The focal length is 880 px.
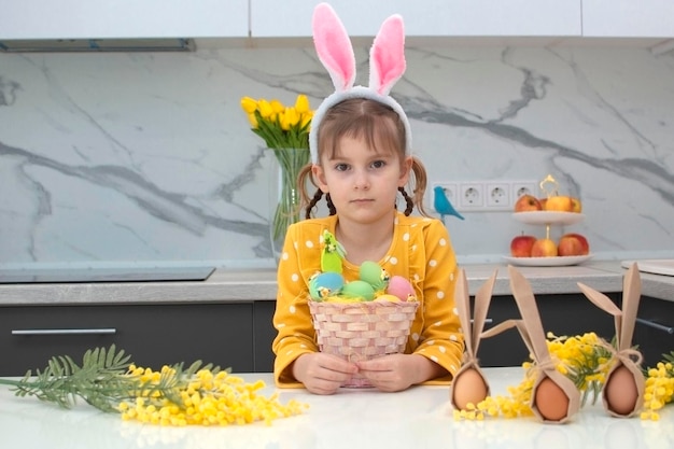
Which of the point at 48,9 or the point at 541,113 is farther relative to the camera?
the point at 541,113

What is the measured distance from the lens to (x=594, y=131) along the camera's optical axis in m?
2.70

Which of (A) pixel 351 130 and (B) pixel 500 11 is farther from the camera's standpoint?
(B) pixel 500 11

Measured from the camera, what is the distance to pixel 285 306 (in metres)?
1.35

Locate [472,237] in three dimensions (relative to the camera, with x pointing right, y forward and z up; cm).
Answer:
(41, 267, -4)

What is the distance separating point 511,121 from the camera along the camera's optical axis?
2680 mm

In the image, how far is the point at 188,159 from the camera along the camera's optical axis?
2623mm

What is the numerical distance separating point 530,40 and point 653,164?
583 mm

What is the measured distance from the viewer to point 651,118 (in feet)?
8.92

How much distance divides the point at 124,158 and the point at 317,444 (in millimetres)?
1957

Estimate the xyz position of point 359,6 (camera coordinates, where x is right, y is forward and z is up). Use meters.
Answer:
(0.06, 2.24, 0.56)

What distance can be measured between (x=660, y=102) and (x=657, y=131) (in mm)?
91

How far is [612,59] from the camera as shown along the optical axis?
271cm

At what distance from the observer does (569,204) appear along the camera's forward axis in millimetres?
2523

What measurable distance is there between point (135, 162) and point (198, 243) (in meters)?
0.31

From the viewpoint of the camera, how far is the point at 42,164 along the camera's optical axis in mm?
2615

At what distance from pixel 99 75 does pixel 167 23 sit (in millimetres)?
487

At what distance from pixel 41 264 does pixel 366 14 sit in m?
1.22

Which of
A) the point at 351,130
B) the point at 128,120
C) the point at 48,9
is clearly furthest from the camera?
the point at 128,120

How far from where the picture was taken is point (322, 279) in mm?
1082

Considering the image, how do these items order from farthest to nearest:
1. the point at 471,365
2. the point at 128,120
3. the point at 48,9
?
the point at 128,120 → the point at 48,9 → the point at 471,365

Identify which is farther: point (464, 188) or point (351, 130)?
point (464, 188)

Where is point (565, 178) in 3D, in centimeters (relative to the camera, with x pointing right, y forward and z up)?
(70, 270, 14)
